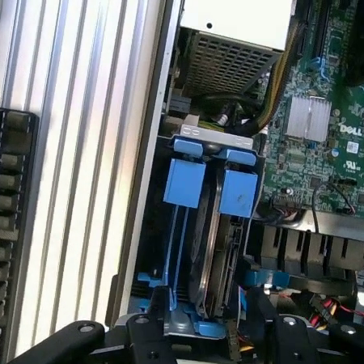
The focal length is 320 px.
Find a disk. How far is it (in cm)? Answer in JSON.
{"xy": [211, 249], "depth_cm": 20.0}
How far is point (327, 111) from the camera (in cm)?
33.1
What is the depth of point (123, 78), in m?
0.340
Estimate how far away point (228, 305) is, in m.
0.201
